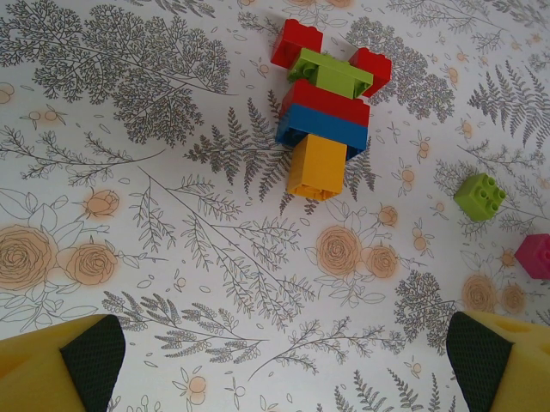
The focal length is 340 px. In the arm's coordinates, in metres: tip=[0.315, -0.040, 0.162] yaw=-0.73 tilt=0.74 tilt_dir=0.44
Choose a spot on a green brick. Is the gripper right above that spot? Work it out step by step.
Green brick: pixel (479, 197)
Where the gripper would land: (212, 301)
Error right in the picture ≈ 0.228 m
Error up in the picture ≈ 0.082 m
Picture right, in the arm's axes = (cos(yaw), sin(yaw)) = (cos(-0.73), sin(-0.73)) = (0.745, -0.667)
Picture up, in the arm's axes = (-sin(yaw), cos(yaw)) = (0.667, 0.745)
Move = error right × picture right + error up × picture up = 0.228 × (0.745, -0.667) + 0.082 × (0.667, 0.745) = (0.225, -0.091) m
Target = tip + move = (0.315, -0.040) + (0.225, -0.091) = (0.540, -0.131) m
Distance to move = √(0.225² + (-0.091)²) = 0.243 m
Lined up (within 0.02 m)? 0.243 ≥ 0.02, so no
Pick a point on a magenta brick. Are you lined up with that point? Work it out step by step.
Magenta brick: pixel (534, 252)
Where the gripper would land: (212, 301)
Error right in the picture ≈ 0.293 m
Error up in the picture ≈ 0.034 m
Picture right, in the arm's axes = (cos(yaw), sin(yaw)) = (cos(-0.73), sin(-0.73)) = (0.745, -0.667)
Picture up, in the arm's axes = (-sin(yaw), cos(yaw)) = (0.667, 0.745)
Move = error right × picture right + error up × picture up = 0.293 × (0.745, -0.667) + 0.034 × (0.667, 0.745) = (0.241, -0.170) m
Target = tip + move = (0.315, -0.040) + (0.241, -0.170) = (0.556, -0.210) m
Distance to move = √(0.241² + (-0.170)²) = 0.295 m
Lined up (within 0.02 m)? 0.295 ≥ 0.02, so no
